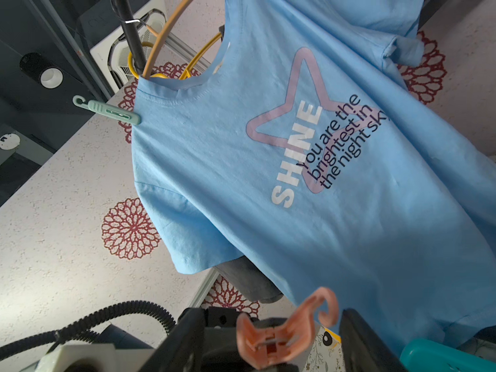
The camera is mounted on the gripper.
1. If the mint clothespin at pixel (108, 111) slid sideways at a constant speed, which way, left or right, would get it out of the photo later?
right
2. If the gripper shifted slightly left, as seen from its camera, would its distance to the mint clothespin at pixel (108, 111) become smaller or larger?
smaller
